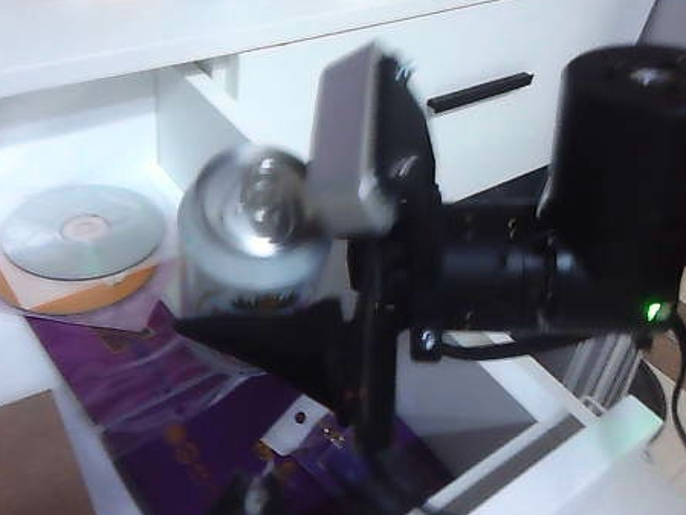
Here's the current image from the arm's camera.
What distance separates point [281, 414] from the camera? No need to be exact.
Approx. 42 cm.

please estimate depth for point [49, 138]
No need to be exact.
Approx. 54 cm.

Where along the depth axis is point [86, 318], counting from the camera? No need to be exact.
Approx. 47 cm.

What's the depth to point [257, 434]? No need to be exact.
Approx. 40 cm.

I want to know how far point [344, 188] is from the camera. No need to be exact.
Approx. 22 cm.

Which is the more faraway one, point [417, 344] or point [14, 388]?
Point [14, 388].

how far between point [281, 414] and point [257, 434]
No need to be exact.
Approx. 2 cm.

